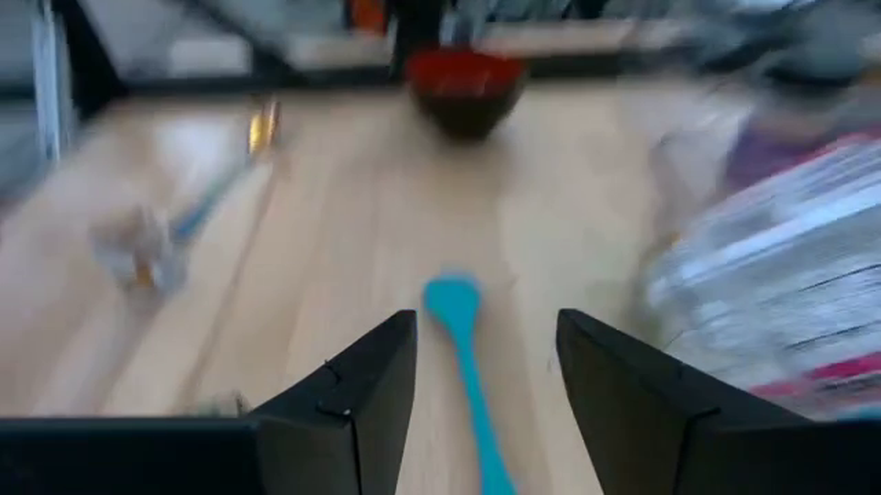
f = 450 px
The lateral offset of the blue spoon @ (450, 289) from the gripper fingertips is 6 millimeters to the left.
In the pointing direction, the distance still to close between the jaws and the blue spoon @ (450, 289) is 159 millimeters.
